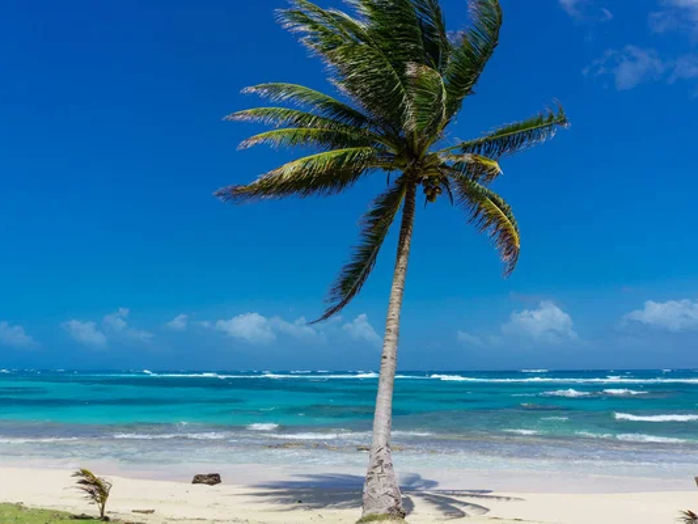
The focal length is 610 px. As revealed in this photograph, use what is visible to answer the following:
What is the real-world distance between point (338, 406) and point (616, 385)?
48.1 metres

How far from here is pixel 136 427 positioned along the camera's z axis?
2590 cm

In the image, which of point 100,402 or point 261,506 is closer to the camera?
point 261,506

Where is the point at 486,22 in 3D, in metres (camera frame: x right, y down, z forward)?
(2.06, -3.58, 9.07)

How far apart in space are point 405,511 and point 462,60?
23.2 feet

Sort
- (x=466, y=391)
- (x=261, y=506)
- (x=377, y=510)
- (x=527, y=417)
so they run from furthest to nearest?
(x=466, y=391) → (x=527, y=417) → (x=261, y=506) → (x=377, y=510)

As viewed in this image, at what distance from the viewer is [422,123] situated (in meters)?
8.49

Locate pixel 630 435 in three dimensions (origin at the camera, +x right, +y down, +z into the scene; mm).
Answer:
(10927, 6730, 23427)

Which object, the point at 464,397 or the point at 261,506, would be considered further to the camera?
the point at 464,397

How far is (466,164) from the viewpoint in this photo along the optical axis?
9927mm

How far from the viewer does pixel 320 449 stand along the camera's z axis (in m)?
19.3

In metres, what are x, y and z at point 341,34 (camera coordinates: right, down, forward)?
(-0.12, -3.43, 9.17)

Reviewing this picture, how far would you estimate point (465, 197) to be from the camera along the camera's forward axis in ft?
33.3

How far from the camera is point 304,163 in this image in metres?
8.93

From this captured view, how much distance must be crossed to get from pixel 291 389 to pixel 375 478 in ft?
183

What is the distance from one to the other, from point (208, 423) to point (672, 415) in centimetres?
2386

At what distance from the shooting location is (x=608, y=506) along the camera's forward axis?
36.7 feet

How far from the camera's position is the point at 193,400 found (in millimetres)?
46361

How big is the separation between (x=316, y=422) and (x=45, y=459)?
1376 cm

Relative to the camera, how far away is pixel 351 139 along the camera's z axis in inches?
388

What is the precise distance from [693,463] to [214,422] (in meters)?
19.8

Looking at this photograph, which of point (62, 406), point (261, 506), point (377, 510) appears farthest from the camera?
point (62, 406)

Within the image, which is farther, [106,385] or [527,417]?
[106,385]
